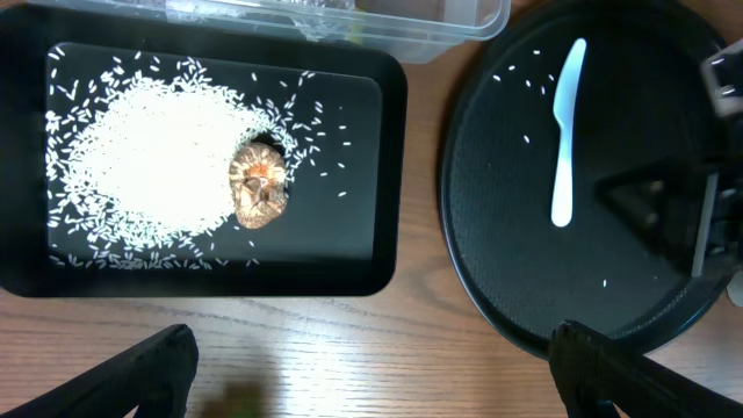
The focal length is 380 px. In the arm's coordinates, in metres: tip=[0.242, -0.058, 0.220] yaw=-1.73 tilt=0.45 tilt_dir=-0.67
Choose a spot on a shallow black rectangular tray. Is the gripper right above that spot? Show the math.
Shallow black rectangular tray: pixel (326, 247)
Where the gripper would land: (310, 230)
Error right in the image: about 0.014 m
Error up in the image: about -0.015 m
Image right, in the arm's axes = (cos(yaw), sin(yaw)) = (cos(-1.73), sin(-1.73)) = (-0.159, -0.987)
Image up, in the arm's axes = (-sin(yaw), cos(yaw)) = (0.987, -0.159)
Move = error right * image right + error up * image up = 0.014 * (-0.159, -0.987) + (-0.015) * (0.987, -0.159) = (-0.017, -0.011) m
Target = tip + move = (0.242, -0.058) + (-0.017, -0.011) = (0.225, -0.069) m
Length of the move = sqrt((-0.017)^2 + (-0.011)^2) = 0.02025 m
Lined up (within 0.02 m)? 0.02025 >= 0.02, so no
